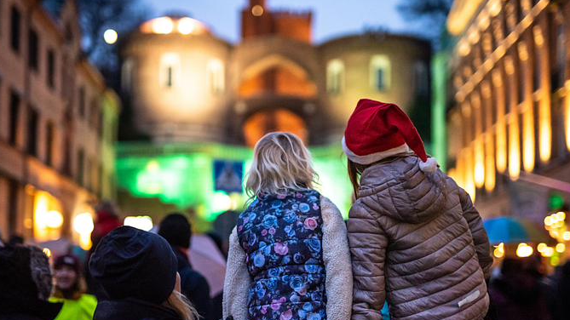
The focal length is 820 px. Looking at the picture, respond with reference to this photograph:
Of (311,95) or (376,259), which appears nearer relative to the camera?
(376,259)

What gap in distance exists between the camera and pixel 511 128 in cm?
3117

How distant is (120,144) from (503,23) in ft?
102

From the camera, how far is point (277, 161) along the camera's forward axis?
459 centimetres

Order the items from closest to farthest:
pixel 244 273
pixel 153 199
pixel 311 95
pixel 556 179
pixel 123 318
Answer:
pixel 123 318
pixel 244 273
pixel 556 179
pixel 153 199
pixel 311 95

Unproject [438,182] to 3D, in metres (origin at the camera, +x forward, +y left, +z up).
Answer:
(4.32, -0.81, -0.12)

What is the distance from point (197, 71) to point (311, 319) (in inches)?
2269

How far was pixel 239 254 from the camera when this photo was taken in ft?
14.8

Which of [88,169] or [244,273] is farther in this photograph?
[88,169]

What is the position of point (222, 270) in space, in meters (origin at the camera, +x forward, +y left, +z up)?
(9.07, 0.69, -1.23)

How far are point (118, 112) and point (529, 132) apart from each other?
31.9m

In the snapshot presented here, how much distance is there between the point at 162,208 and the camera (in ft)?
150

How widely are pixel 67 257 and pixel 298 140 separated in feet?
11.6

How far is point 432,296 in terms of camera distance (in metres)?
4.16

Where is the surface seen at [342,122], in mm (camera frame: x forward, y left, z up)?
(60647, -4238, 2815)

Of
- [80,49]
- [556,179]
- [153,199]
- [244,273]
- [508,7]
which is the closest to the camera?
[244,273]

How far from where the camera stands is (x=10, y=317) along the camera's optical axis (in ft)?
14.3

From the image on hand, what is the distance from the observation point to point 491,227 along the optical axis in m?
13.9

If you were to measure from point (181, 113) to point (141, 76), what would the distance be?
14.3 ft

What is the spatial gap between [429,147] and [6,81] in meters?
36.6

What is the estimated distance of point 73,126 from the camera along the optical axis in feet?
120

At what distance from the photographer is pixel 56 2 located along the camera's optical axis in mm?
36918

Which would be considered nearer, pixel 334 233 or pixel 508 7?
pixel 334 233
